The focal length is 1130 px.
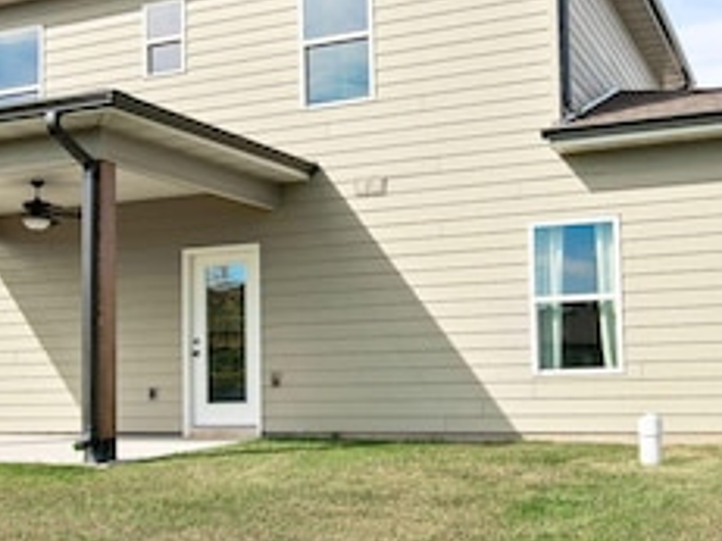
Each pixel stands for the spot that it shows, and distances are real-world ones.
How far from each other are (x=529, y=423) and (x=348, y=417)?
1919 mm

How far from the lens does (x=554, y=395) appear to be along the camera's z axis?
36.3ft

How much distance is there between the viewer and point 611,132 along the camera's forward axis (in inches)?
415

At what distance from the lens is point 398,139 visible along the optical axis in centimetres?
1174

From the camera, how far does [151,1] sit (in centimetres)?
1301

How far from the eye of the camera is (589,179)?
1095cm

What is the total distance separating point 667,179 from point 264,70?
4559 millimetres

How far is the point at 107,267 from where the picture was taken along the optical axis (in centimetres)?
960

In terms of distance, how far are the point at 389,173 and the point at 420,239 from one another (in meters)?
0.78

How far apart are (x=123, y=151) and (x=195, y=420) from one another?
3937mm

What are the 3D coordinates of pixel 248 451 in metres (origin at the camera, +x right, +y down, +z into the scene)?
(-1.00, 1.59, 10.19)

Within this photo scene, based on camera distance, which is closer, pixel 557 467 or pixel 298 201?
pixel 557 467

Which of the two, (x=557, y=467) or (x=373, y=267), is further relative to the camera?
(x=373, y=267)

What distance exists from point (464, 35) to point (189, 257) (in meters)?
3.93

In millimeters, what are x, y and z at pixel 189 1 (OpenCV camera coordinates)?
(-1972, -3094, 12811)

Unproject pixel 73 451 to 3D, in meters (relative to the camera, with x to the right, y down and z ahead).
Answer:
(-2.64, 1.65, 10.55)

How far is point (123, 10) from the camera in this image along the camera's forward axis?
43.2ft

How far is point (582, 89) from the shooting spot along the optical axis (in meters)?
11.9

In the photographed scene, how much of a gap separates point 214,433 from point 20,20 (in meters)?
5.61

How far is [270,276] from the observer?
1224 cm

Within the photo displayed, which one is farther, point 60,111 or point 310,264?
point 310,264
